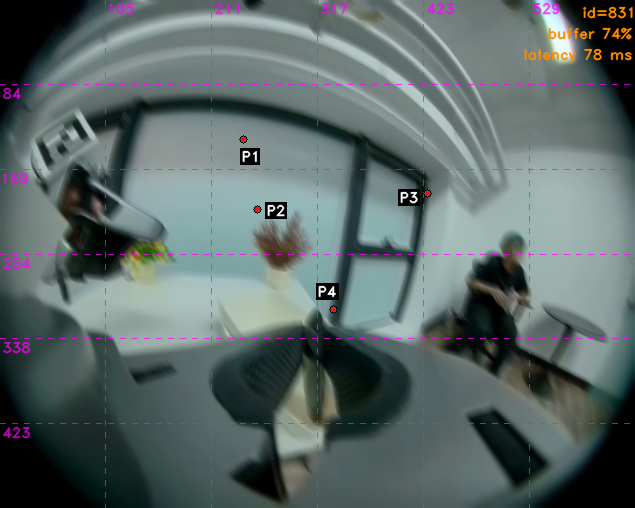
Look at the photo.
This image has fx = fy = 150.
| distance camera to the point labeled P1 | 76.8 cm |
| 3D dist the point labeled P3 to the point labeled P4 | 151.0 cm |
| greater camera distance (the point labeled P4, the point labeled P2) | the point labeled P4 |
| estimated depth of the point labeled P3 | 132.3 cm |
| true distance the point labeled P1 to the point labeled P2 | 48.2 cm |
